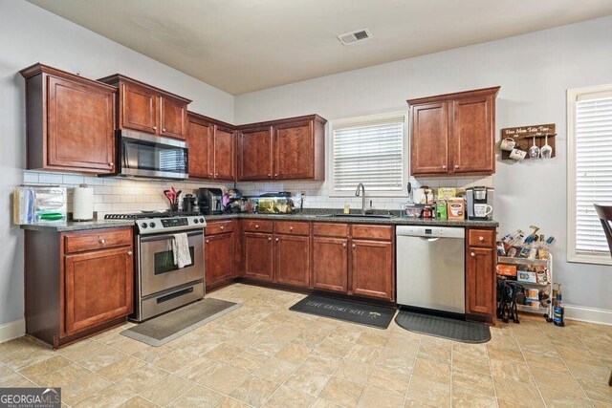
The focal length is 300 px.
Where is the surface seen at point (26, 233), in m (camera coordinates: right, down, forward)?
(-2.49, 0.26, 2.63)

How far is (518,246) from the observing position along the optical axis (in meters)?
3.11

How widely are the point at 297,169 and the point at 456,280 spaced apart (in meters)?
2.38

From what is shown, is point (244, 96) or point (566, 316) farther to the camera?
point (244, 96)

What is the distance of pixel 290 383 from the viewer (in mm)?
1946

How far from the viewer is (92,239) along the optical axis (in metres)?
2.56

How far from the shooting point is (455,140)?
3197 millimetres

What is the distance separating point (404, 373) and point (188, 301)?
2385 mm

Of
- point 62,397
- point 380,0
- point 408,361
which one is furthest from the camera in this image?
point 380,0

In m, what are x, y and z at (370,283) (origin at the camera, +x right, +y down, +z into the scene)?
(0.72, 0.89, 3.31)

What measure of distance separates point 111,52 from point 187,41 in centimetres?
86

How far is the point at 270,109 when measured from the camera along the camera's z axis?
479 centimetres

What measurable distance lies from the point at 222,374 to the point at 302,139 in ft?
9.81

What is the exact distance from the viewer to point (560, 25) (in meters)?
3.04

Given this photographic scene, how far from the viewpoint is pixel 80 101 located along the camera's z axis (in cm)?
275

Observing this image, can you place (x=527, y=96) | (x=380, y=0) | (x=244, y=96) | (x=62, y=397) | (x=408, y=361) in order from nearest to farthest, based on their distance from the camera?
(x=62, y=397), (x=408, y=361), (x=380, y=0), (x=527, y=96), (x=244, y=96)

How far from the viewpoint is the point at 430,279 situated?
301cm

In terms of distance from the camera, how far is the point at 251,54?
366cm

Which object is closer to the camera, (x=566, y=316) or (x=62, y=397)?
(x=62, y=397)

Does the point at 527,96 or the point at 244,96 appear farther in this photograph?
the point at 244,96

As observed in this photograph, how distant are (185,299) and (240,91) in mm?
3368

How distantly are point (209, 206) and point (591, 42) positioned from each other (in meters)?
4.67

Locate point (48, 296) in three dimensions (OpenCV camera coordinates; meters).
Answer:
(-2.13, 0.76, 2.44)
